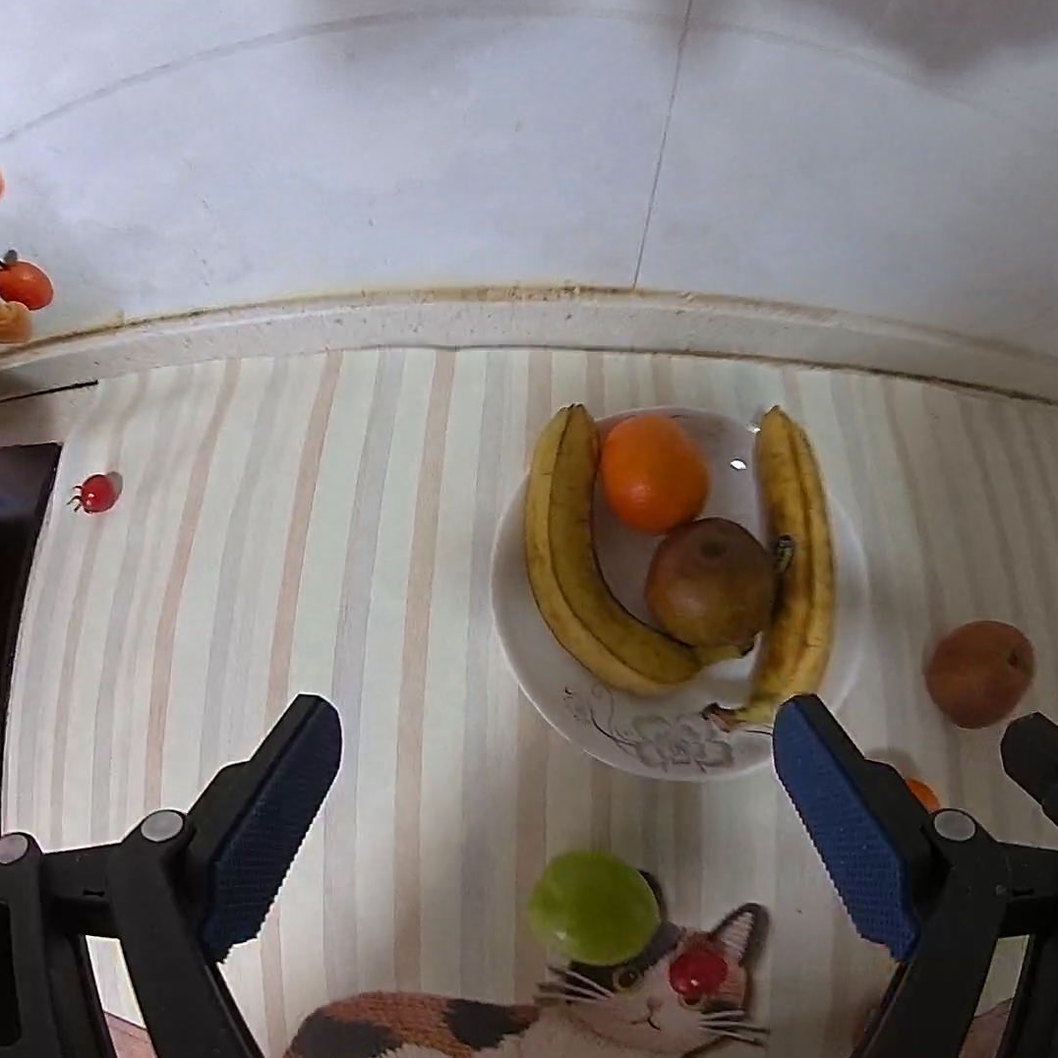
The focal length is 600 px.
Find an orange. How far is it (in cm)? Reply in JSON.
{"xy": [650, 465], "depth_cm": 29.5}
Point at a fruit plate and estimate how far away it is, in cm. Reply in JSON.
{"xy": [656, 735], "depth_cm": 29.2}
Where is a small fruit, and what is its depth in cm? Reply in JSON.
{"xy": [983, 665], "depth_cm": 26.9}
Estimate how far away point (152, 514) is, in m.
0.340
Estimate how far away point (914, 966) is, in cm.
4.5
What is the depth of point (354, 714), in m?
0.303
